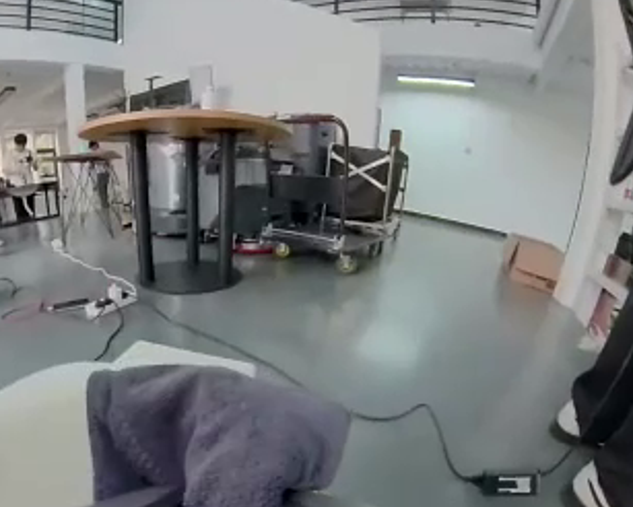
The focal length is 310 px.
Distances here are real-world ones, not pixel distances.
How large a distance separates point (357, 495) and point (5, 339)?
1.233 m

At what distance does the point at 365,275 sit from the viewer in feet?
6.264

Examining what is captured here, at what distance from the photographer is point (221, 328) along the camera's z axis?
3.396 ft

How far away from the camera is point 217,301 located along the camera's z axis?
49.85 inches

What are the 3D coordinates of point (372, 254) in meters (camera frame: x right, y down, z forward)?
(0.402, 0.003, 2.351)

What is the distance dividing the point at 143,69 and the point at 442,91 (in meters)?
4.537

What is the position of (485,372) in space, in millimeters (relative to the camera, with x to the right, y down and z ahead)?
(595, 367, 1007)

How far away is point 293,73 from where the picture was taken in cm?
328.2

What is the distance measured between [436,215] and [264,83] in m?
3.477

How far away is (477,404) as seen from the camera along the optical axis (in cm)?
82.2

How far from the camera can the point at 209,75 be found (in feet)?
11.102

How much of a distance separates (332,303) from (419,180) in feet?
15.318

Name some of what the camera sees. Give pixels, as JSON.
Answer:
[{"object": "cloth", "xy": [209, 437]}]

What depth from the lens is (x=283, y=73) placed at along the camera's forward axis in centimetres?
331.7

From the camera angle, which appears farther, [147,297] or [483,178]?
[483,178]

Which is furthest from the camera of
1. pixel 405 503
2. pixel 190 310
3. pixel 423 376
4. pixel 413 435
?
pixel 190 310

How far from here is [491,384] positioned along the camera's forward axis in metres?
0.937

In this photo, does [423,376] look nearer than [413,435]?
No
